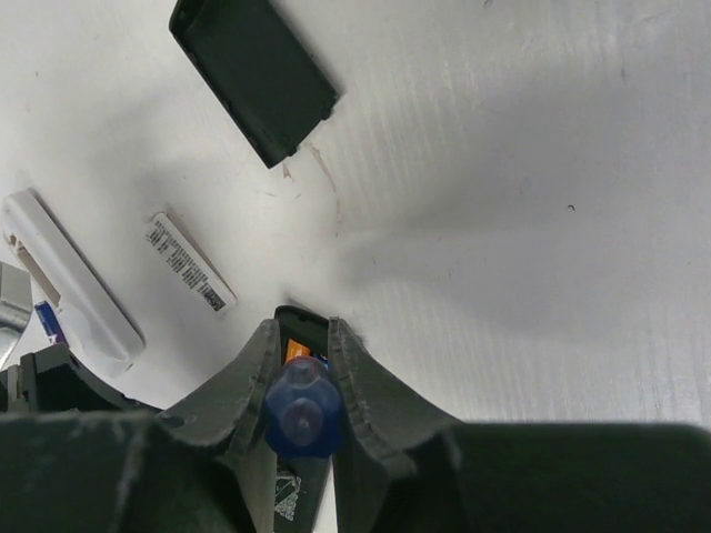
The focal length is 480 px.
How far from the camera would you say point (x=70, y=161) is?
Approximately 25.3 centimetres.
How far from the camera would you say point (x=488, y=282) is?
Approximately 15.4 centimetres.
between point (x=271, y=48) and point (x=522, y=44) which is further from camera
Point (x=271, y=48).
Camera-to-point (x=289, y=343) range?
Approximately 19.8 centimetres.
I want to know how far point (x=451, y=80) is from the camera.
Approximately 13.5 centimetres.
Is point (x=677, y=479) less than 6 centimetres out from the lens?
Yes.
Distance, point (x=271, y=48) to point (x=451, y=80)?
Approximately 6.2 centimetres.
